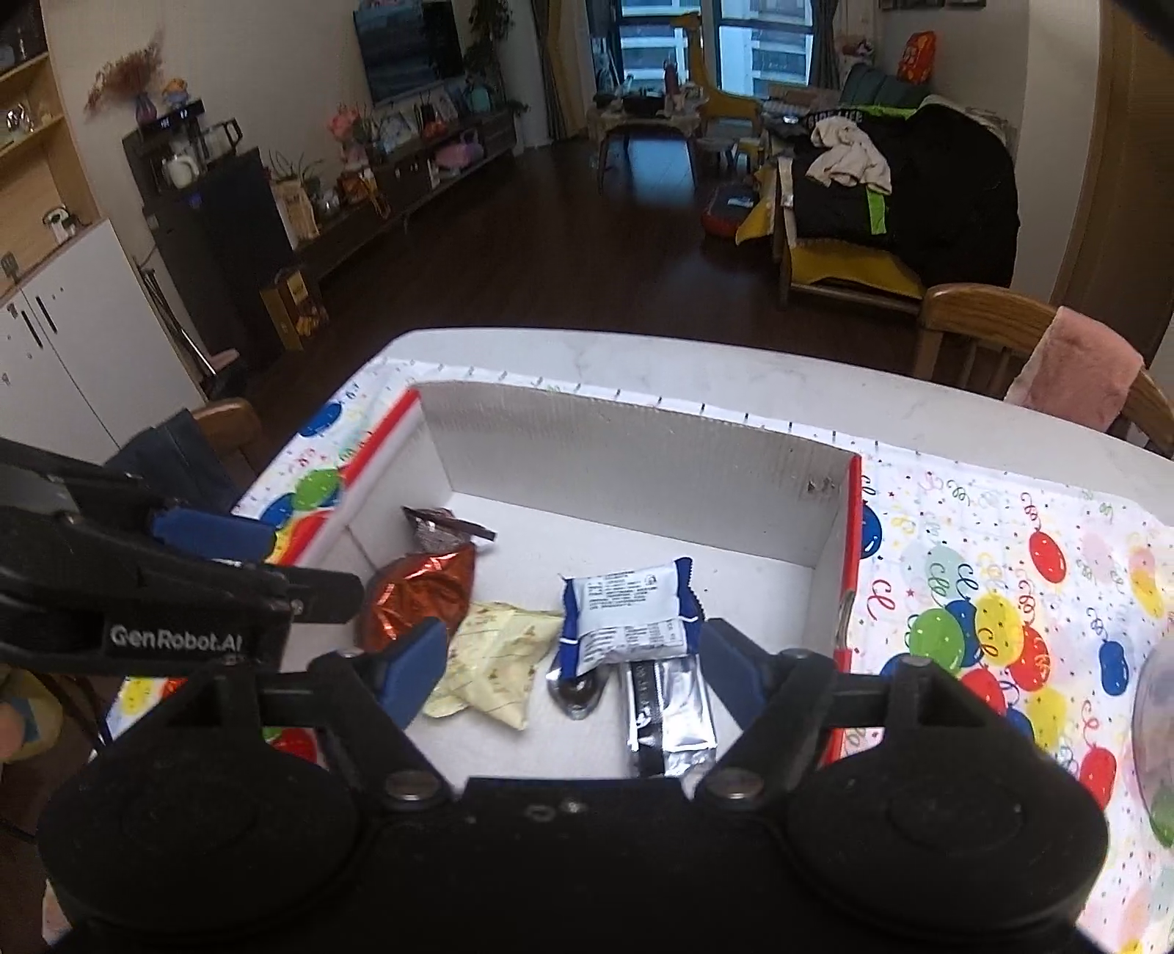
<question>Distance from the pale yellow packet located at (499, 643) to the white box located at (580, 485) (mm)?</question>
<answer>About 126 millimetres, straight-line.</answer>
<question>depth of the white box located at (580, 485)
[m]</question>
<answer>Depth: 0.370 metres.</answer>
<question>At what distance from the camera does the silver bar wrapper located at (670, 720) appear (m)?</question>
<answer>Roughly 0.274 metres.</answer>
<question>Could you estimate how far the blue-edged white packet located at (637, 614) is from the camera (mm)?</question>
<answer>About 300 millimetres.</answer>
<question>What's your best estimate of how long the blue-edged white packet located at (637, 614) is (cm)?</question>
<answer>Looks like 7.8 centimetres.</answer>
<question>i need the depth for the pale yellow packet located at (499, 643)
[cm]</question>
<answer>It's 29.5 centimetres away.</answer>
